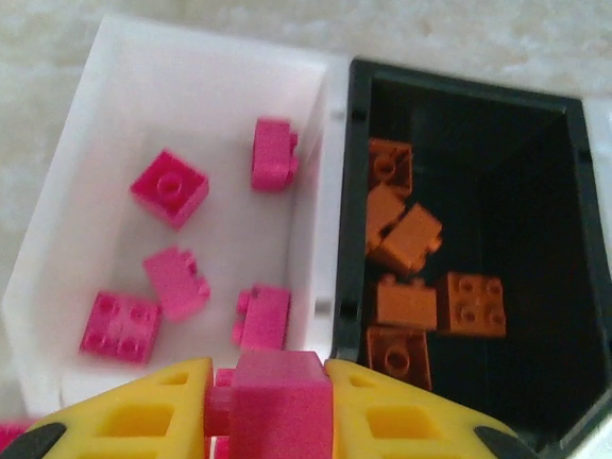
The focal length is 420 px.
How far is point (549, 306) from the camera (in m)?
0.198
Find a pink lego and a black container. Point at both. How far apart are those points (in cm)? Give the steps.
Pink lego: pixel (277, 402), depth ≈ 7.4 cm
Black container: pixel (344, 200), depth ≈ 17.8 cm
Gap in the image plane ≈ 5.3 cm
Depth gap = 17.8 − 7.4 = 10.4 cm
Distance = √(gap in the image plane² + depth gap²) = √(5.3² + 10.4²) = 11.7 cm
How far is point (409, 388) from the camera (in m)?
0.077
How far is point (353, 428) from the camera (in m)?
0.064
